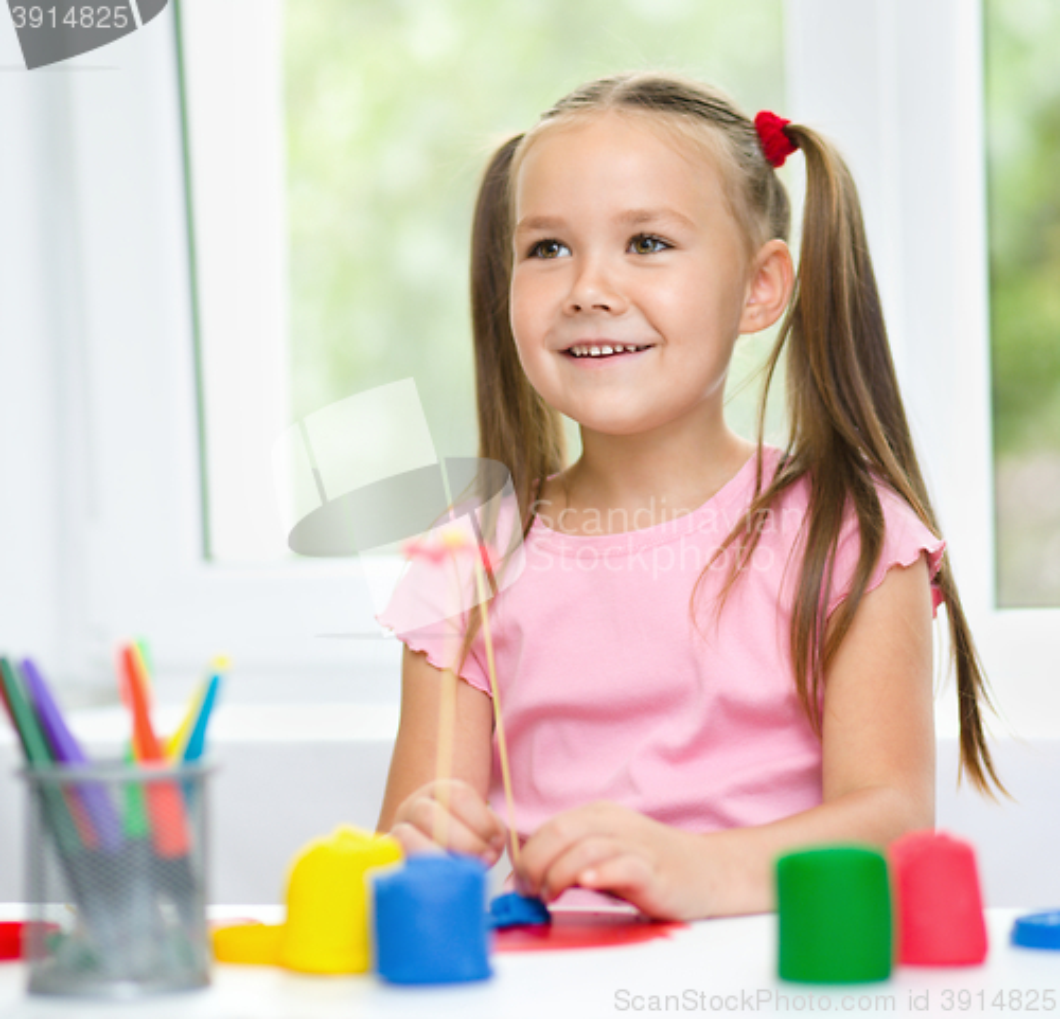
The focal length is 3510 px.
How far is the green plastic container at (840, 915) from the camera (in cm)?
159.9
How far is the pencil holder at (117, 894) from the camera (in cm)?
158.2
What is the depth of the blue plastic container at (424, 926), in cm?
160.6
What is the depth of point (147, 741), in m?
1.589
